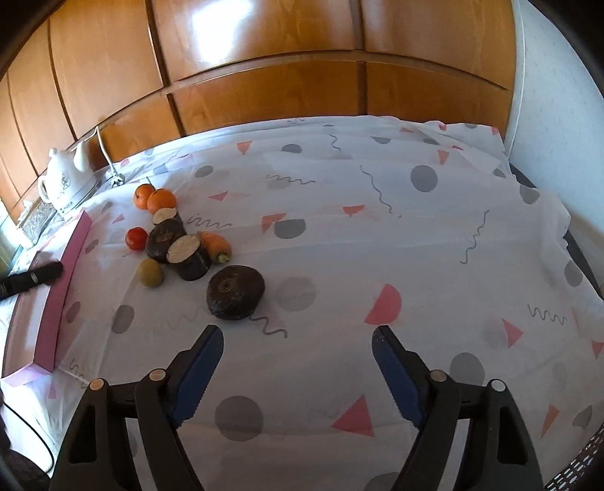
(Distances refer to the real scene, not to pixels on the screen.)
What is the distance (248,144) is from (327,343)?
0.29m

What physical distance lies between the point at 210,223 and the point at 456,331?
0.25 metres

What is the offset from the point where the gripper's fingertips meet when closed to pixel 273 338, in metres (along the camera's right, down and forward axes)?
(-0.017, 0.014, 0.020)

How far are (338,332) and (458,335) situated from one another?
0.09 m

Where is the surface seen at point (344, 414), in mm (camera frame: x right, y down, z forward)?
(27, 87, 111)

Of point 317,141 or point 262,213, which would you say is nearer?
point 262,213

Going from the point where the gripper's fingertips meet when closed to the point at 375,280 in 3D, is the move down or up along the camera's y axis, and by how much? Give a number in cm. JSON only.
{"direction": "up", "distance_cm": 2.3}

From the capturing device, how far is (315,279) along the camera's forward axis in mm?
178

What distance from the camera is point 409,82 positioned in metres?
0.30

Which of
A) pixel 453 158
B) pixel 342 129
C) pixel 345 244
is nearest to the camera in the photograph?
pixel 345 244

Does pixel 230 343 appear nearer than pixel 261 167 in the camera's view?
Yes

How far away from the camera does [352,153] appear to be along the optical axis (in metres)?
0.29

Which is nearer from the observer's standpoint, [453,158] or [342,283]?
[342,283]

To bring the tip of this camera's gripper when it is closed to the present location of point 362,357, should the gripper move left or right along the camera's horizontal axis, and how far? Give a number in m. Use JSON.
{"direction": "right", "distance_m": 0.040}

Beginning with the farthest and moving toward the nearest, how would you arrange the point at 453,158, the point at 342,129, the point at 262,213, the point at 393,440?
1. the point at 342,129
2. the point at 453,158
3. the point at 262,213
4. the point at 393,440

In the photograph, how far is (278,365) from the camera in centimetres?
13.6

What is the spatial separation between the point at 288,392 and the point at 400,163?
0.24m

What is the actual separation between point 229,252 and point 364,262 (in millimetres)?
115

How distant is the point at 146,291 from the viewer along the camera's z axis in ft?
0.61

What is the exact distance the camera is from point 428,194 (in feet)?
0.70

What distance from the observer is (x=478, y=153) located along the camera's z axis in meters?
0.27

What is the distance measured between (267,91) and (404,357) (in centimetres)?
46.2

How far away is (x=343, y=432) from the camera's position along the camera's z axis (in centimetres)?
10.4

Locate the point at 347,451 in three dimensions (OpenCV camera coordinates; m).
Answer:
(0.028, 0.105, 0.096)

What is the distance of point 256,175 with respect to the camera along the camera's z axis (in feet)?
0.98

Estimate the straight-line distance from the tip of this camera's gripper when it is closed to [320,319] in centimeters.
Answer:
3.0

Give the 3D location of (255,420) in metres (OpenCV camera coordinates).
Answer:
(-0.025, 0.092, 0.112)
